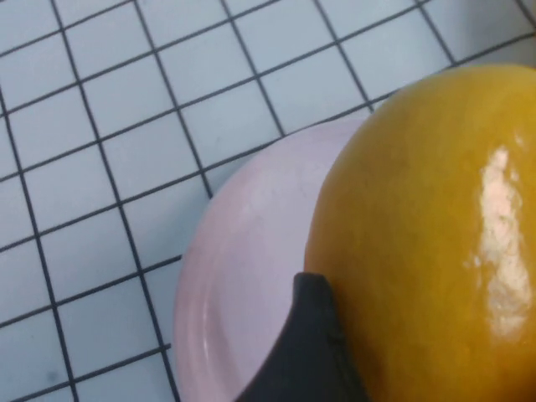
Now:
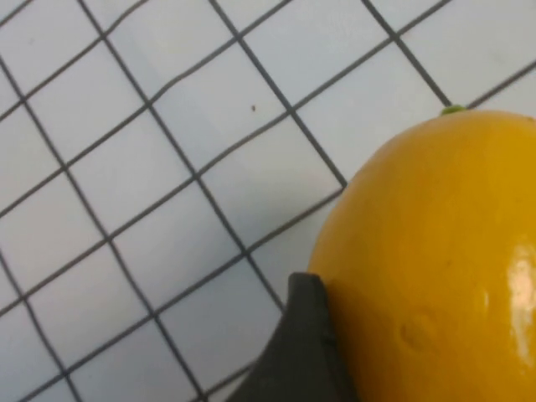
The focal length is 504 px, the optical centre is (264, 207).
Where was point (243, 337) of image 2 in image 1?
[395, 72]
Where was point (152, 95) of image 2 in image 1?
out of view
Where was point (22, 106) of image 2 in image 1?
out of view
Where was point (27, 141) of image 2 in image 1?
out of view
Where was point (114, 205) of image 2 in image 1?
out of view
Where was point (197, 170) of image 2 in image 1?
out of view
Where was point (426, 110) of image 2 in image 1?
out of view
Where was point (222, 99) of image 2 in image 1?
out of view
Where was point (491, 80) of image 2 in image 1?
out of view
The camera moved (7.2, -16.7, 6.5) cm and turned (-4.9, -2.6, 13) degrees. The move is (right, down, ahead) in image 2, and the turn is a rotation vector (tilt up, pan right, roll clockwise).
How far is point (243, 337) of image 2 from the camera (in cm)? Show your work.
In image 1: (395, 72)
Lens distortion: small
Without the rotation = (395, 72) rotated by (4.9, 2.6, -13) degrees = (384, -7)
Parallax in y = -7 − 337 = -344 px
Pixels from centre = -7 − 207 = -214 px
Depth = (focal length × move down − pixels from centre × move ahead) / parallax = (504 × (-16.7) − (-214) × 6.5) / (-344) = (-8416.8 − (-1391)) / (-344) = -7025.8 / (-344) = 20.4 cm
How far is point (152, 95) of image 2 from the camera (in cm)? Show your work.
In image 1: out of view, so can't triangulate
Depth by eye ≈ 22.6 cm
